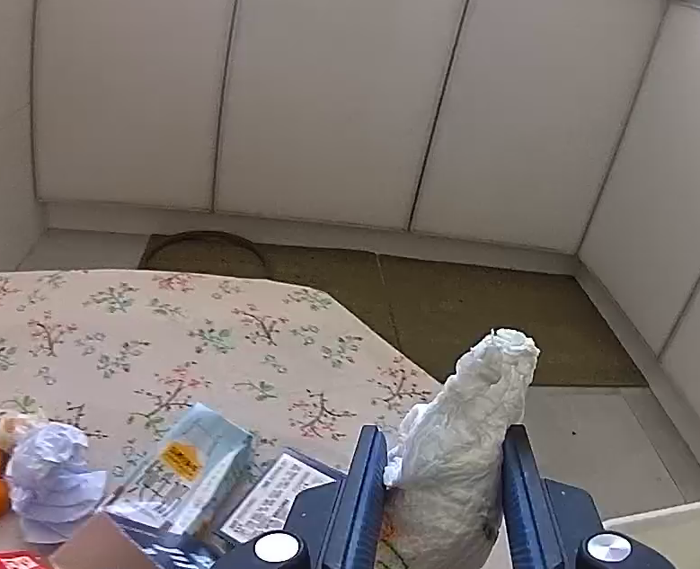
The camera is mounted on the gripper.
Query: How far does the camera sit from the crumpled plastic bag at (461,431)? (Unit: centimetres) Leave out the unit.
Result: 10.6
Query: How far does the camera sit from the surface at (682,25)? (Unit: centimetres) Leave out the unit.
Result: 82.4
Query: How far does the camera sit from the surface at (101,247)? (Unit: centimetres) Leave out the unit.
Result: 106.1
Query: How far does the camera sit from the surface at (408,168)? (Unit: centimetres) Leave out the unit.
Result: 104.8
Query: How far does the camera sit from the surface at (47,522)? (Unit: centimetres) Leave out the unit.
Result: 28.2
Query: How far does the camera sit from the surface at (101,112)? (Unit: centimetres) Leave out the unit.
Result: 93.5
